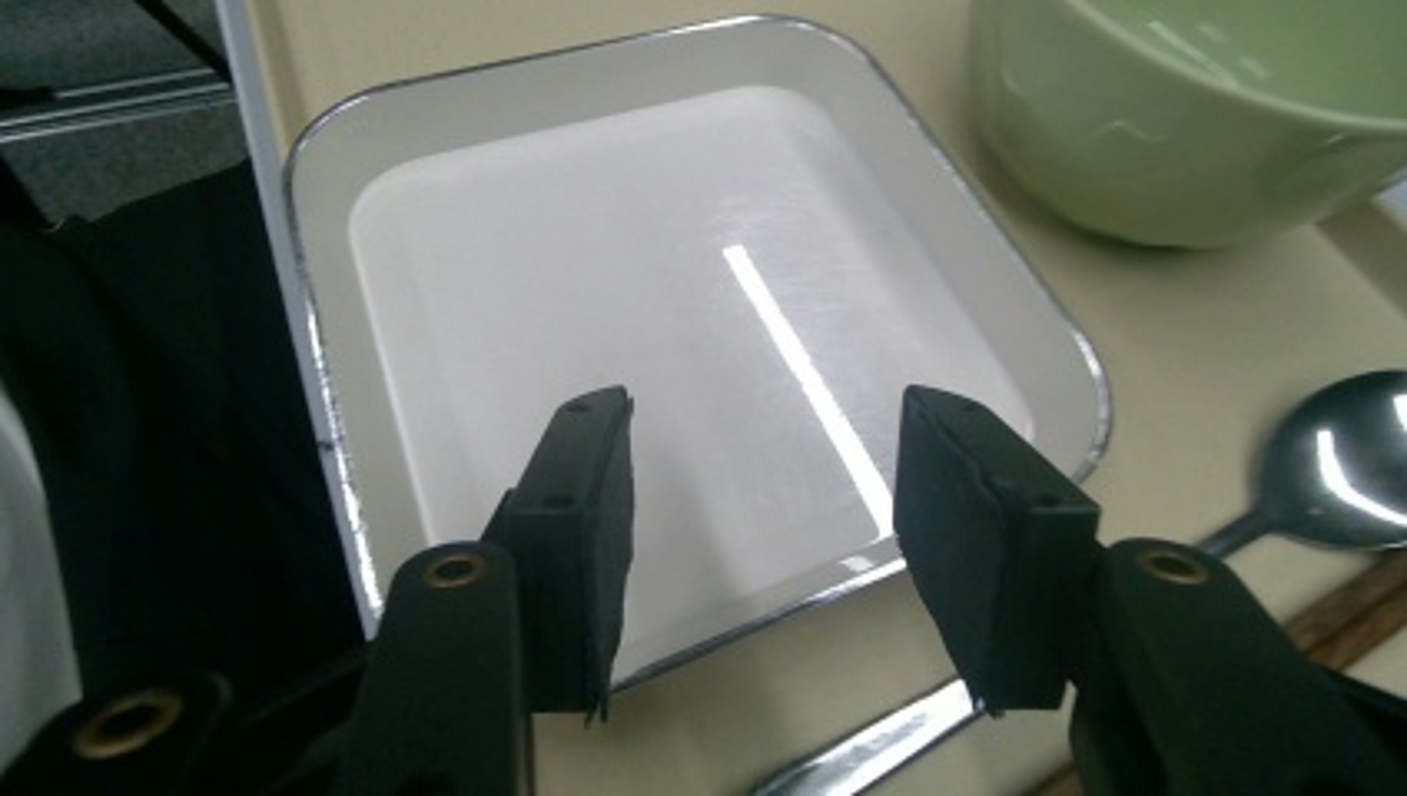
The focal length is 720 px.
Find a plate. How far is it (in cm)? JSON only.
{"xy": [665, 213], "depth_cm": 19.0}
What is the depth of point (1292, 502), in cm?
15.8
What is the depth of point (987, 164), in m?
0.206
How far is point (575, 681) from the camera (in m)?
0.072
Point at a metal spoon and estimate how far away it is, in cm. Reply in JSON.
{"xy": [1332, 489], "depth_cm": 15.6}
